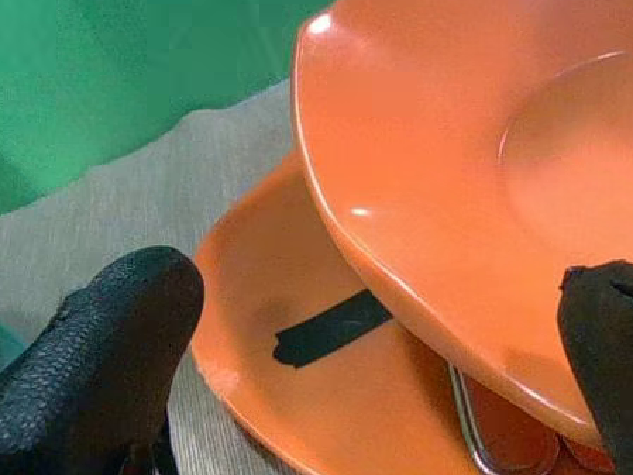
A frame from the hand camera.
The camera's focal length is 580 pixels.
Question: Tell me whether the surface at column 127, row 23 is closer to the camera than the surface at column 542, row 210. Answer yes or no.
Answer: No

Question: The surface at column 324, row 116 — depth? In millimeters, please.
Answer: Roughly 168 mm

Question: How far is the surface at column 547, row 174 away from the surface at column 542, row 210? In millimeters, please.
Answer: Roughly 14 mm

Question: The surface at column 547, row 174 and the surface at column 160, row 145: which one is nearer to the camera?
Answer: The surface at column 547, row 174

